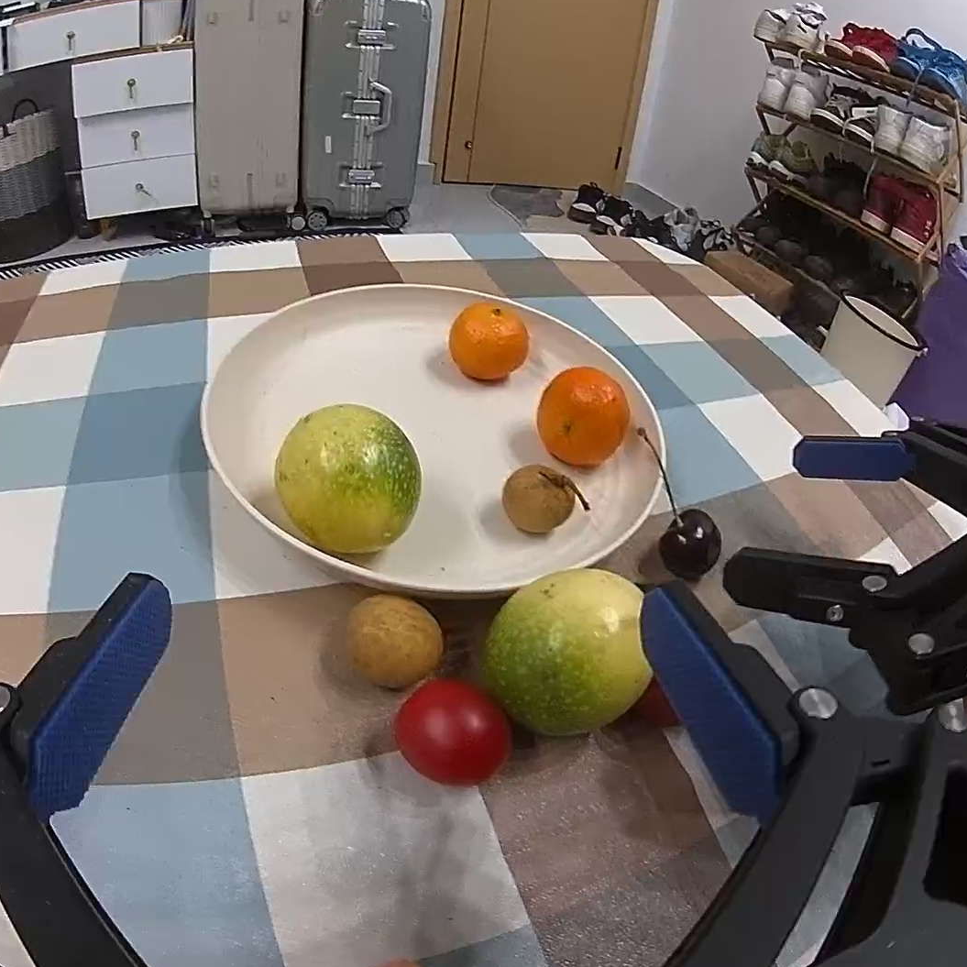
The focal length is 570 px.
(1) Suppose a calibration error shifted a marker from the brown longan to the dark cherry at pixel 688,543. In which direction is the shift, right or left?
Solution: Right.
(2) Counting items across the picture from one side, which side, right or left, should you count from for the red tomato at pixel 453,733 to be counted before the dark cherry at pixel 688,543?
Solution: Left.
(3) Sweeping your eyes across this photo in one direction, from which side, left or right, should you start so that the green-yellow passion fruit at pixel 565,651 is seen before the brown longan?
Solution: Right.
